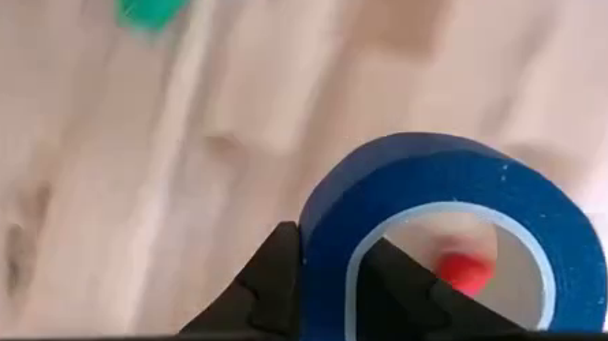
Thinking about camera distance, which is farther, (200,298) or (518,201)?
(200,298)

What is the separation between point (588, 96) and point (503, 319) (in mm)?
167

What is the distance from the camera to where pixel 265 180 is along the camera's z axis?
0.592ft

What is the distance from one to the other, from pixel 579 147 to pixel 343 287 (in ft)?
0.515

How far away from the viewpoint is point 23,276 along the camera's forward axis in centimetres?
17.6

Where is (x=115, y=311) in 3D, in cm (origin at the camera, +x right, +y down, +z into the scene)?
(-8.0, 6.0, 18.4)

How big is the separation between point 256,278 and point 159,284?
12.5 centimetres

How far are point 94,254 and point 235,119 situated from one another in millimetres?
81

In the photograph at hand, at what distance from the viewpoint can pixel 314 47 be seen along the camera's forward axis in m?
0.172

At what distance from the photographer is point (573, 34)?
185 millimetres

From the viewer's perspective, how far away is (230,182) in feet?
0.586

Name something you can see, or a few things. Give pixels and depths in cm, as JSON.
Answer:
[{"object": "blue tape roll", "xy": [455, 259], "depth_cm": 18.9}]

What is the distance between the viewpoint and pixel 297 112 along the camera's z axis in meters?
0.176

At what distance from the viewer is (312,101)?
0.578ft

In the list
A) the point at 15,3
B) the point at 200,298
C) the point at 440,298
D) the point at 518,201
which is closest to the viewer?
the point at 440,298

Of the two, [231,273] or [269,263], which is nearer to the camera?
[269,263]

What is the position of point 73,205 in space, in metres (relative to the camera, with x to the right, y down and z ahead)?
(-0.093, 0.014, 0.172)

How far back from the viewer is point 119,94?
0.166 m
